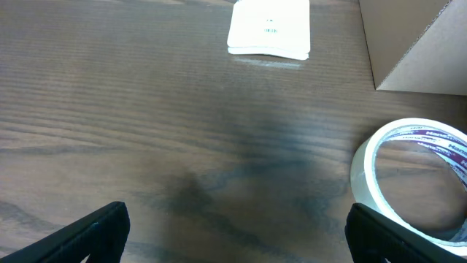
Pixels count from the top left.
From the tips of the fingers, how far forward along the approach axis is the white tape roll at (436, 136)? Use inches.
I'd say 3.3 inches.

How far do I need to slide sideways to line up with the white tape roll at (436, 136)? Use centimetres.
Best guess: 14.9 centimetres to the right.

